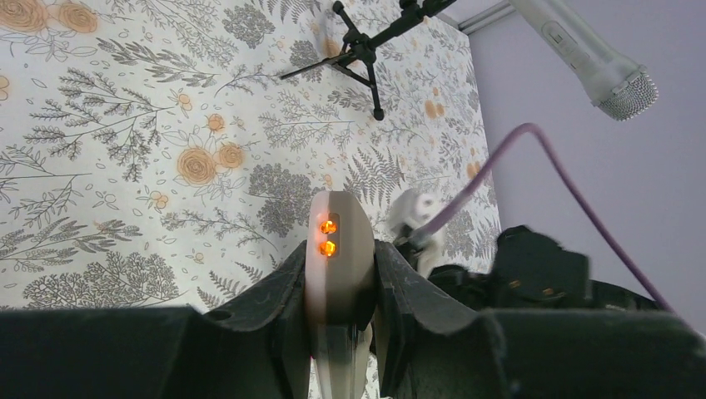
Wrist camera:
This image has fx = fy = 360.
how far away is the microphone at (583, 50) from the camera in this shot
(in centimeters)

33.5 cm

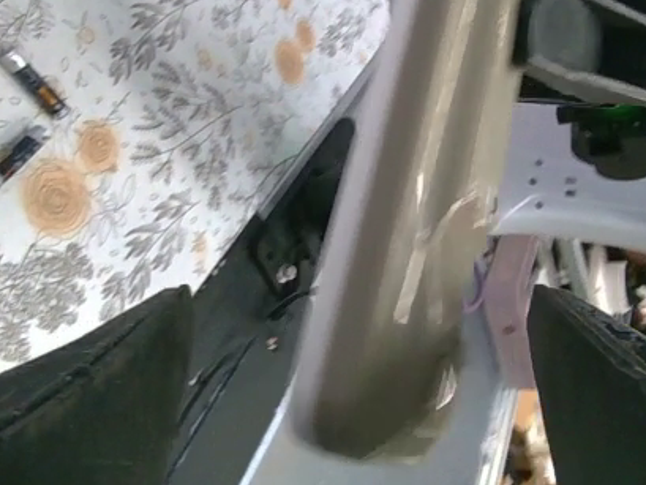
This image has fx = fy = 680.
how far away is the batteries at (29, 82) from the camera in this shot
(in centimeters)

35.8 cm

